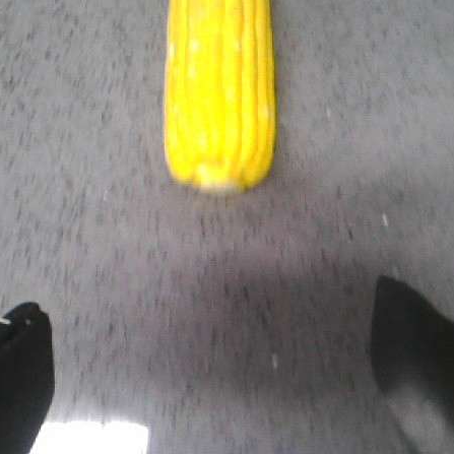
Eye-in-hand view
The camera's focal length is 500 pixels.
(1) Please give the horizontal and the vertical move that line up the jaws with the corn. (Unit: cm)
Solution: right: 0.2 centimeters; up: 4.4 centimeters
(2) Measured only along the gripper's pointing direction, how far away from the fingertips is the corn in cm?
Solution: 12.3 centimeters
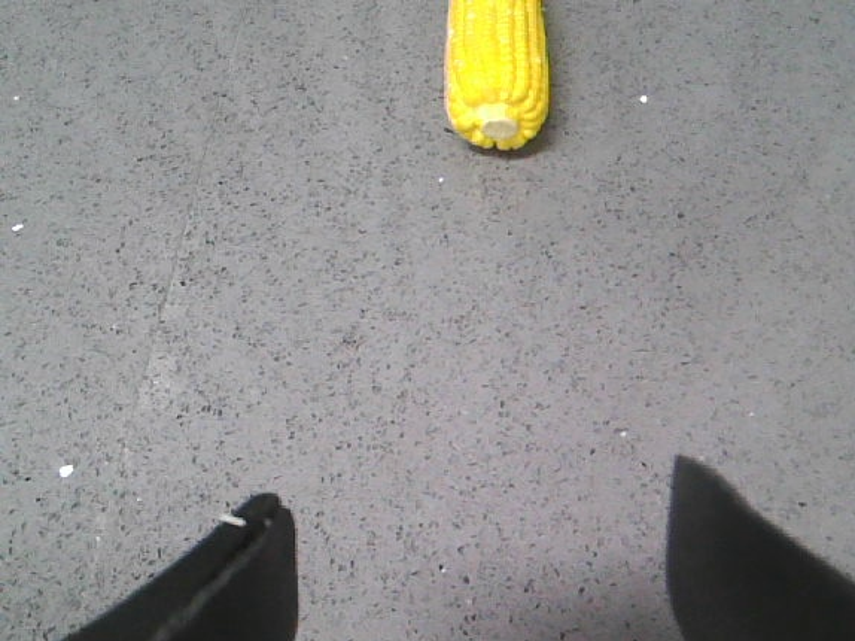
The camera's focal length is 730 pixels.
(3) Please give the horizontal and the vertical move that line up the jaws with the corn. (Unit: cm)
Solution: right: 0.6 centimeters; up: 7.1 centimeters
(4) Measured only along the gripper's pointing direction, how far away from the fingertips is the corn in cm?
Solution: 27.3 centimeters
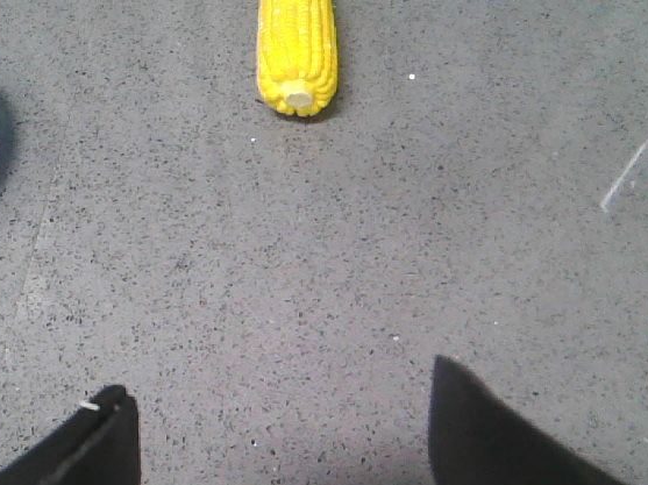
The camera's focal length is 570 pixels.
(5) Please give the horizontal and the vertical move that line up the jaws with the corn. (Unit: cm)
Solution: right: 0.7 centimeters; up: 7.6 centimeters
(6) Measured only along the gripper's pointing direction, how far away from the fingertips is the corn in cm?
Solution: 27.8 centimeters
